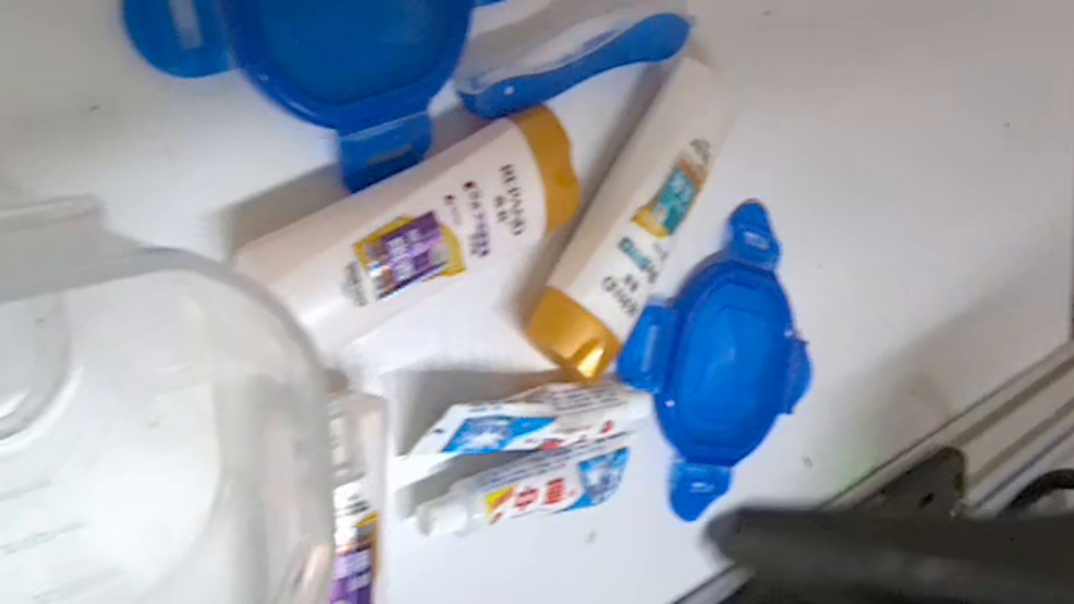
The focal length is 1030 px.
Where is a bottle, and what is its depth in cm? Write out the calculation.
Location: (373, 255)
Opposite edges: (284, 302), (570, 159)
Apparent size = √((570 − 284)² + (302 − 159)²) = 320 px
Physical size ≈ 10.3 cm
Distance = focal length × physical size ÷ apparent size = 1030 × 10.3 ÷ 320 = 33.2 cm
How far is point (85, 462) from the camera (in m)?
0.28
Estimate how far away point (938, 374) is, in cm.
56.9
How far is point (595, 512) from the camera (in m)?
0.41
